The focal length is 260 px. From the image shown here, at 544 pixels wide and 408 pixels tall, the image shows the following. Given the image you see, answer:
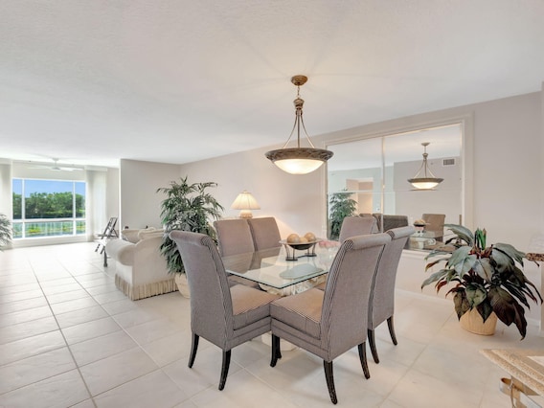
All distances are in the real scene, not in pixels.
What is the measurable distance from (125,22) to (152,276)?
9.53ft

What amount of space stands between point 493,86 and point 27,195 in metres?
10.6

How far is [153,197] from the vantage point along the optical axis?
7729 millimetres

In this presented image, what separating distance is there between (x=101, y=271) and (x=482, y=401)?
5401 mm

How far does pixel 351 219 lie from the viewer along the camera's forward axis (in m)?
3.26

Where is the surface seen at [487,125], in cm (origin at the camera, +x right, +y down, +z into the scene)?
(242, -87, 293)

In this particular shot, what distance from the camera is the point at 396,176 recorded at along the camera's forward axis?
12.0ft

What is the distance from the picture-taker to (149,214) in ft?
25.3

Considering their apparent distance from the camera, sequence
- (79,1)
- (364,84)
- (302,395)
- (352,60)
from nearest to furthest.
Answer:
1. (79,1)
2. (302,395)
3. (352,60)
4. (364,84)

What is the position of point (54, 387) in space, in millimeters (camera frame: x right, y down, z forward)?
(-1490, 1255, 1836)

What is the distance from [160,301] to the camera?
3399 millimetres

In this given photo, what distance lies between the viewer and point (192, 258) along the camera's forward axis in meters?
1.85

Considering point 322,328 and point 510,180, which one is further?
point 510,180

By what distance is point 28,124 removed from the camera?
3.77 m

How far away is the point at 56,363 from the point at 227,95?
9.10ft

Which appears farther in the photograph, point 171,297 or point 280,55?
point 171,297

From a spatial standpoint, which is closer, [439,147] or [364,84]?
[364,84]

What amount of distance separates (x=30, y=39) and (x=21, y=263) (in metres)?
5.48

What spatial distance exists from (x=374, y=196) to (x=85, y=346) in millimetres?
3744

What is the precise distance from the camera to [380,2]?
1466 mm

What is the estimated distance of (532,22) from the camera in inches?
64.3

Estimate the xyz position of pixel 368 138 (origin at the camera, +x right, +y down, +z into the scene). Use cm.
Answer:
(142, -97, 389)

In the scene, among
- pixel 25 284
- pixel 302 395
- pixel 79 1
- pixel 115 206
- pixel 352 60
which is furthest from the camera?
pixel 115 206
